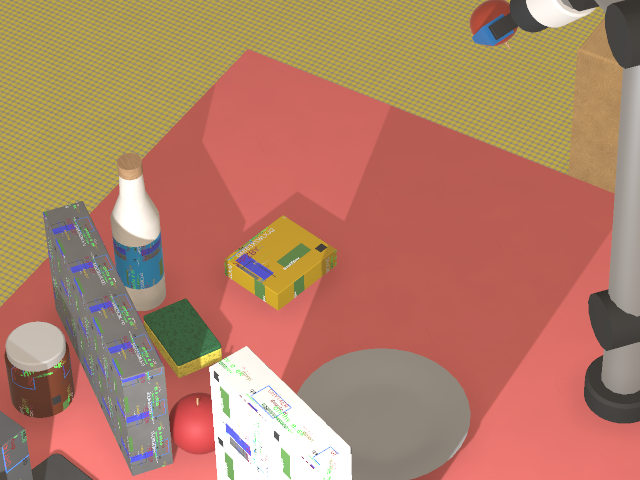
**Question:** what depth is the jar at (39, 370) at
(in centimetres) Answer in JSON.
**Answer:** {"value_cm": 300}

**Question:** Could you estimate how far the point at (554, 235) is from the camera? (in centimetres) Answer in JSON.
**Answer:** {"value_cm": 327}

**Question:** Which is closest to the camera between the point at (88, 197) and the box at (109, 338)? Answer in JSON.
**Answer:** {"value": "box at (109, 338)"}

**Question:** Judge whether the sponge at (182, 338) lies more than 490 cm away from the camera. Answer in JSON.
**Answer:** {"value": false}

